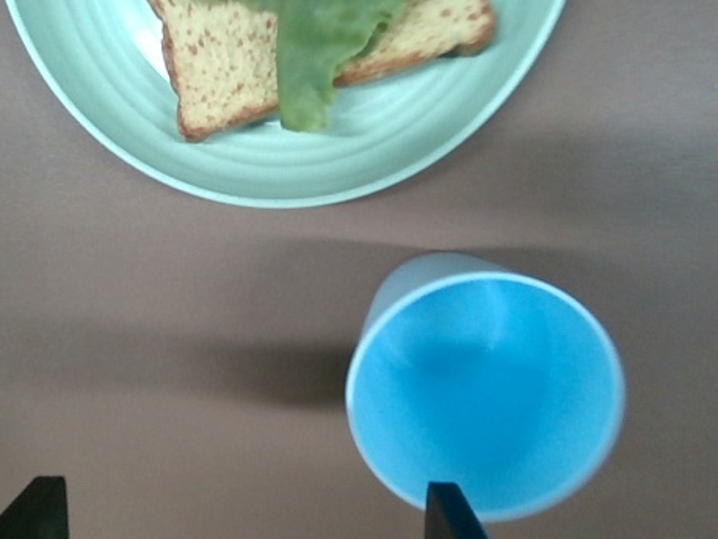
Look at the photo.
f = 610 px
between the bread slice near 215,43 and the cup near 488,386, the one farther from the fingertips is the bread slice.
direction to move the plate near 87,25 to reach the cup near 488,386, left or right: right
